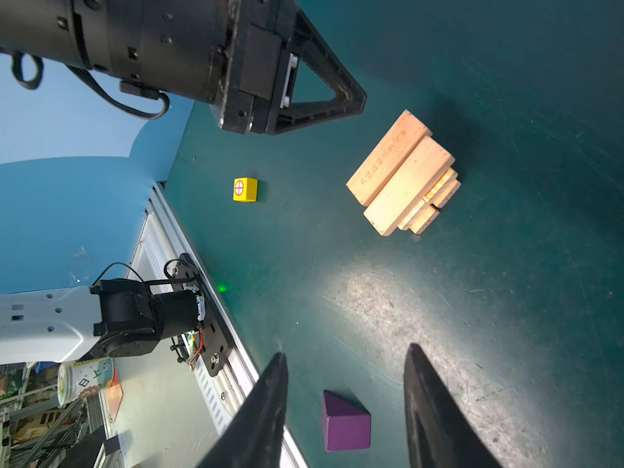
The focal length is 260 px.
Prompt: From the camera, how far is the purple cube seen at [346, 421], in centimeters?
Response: 25.2 centimeters from the camera.

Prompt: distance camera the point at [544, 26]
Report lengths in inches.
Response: Around 6.5 inches.

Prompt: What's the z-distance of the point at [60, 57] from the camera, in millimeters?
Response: 119 millimeters from the camera.

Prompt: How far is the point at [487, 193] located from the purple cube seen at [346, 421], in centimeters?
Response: ~22.6 centimeters

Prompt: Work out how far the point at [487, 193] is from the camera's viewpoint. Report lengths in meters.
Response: 0.191 meters, roughly.

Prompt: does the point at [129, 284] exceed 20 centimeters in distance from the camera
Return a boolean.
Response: true

